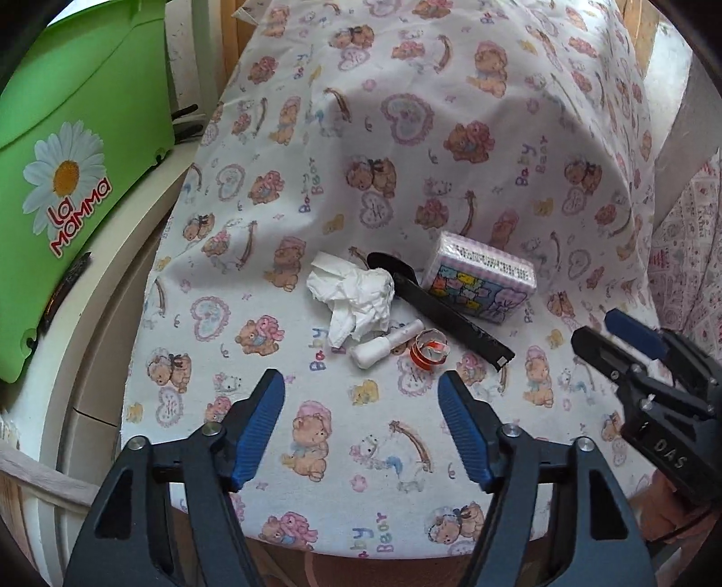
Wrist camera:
[request] The bear-print cloth-covered tabletop at (451, 149) is less than 8 centimeters from camera, true?
[reply] no
[request] The surface at (275, 322) further away than the surface at (242, 473)?
[reply] yes
[request] Depth reading at the surface at (414, 529)?
[reply] Roughly 11.7 centimeters from the viewpoint.
[request] The bear-print cloth-covered tabletop at (451, 149) and the surface at (316, 310): distance?
[reply] Estimated: 14.4 centimeters.
[request] How far does the surface at (316, 310) lie from the point of view of this shot?
[reply] Around 19.5 centimeters.
